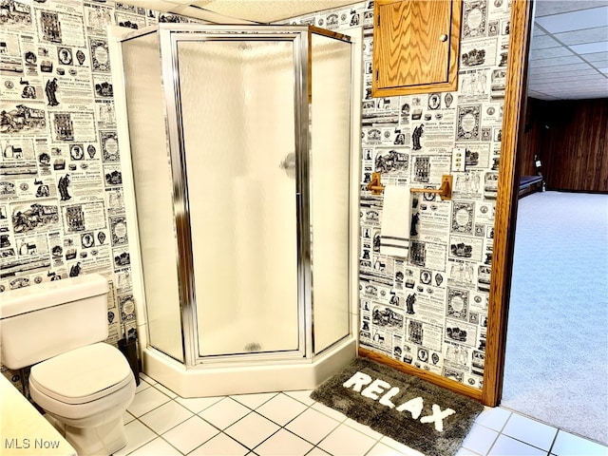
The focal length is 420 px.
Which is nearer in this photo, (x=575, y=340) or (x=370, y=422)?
(x=370, y=422)

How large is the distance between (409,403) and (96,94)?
2354 millimetres

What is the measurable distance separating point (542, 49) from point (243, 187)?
3.74 meters

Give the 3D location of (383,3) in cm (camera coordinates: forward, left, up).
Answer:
(228, -43, 121)

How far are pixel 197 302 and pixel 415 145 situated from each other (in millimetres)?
1483

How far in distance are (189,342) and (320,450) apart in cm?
90

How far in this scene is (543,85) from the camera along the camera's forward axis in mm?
7375

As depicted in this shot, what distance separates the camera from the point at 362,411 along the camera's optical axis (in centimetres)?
219

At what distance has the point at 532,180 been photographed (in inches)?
357

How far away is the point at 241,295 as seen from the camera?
255cm

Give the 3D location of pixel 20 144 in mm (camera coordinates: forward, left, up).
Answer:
(2023, 1355, 397)

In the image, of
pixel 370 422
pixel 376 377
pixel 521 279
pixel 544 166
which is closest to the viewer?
pixel 370 422

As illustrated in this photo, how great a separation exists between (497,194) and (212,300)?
5.37 ft

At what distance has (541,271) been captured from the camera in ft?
14.2

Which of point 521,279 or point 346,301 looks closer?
point 346,301

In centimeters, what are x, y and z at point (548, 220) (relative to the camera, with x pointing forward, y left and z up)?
(684, -395, 12)

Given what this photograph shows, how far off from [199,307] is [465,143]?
5.47 feet

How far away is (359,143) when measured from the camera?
251 cm

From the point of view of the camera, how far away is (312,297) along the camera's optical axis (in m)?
2.40

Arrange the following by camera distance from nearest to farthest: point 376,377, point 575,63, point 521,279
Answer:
point 376,377 → point 521,279 → point 575,63

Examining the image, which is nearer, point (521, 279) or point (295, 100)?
point (295, 100)

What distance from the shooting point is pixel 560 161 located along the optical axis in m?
10.2

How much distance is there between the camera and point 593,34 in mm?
3756
